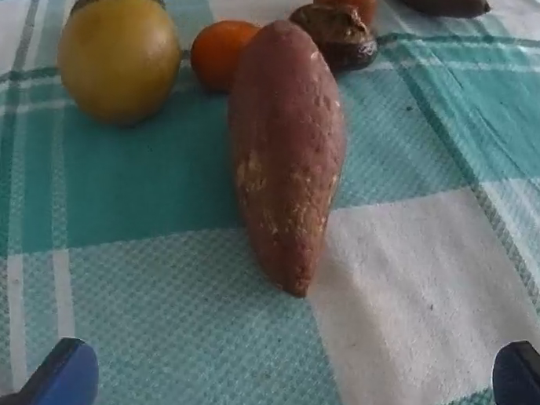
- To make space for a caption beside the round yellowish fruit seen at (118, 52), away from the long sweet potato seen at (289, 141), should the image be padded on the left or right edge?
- Left
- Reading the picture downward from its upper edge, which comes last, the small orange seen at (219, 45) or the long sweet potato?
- The long sweet potato
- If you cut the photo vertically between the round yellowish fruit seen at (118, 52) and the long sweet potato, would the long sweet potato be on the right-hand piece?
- Yes
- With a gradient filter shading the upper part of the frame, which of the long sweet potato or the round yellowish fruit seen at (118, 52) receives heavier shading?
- The round yellowish fruit
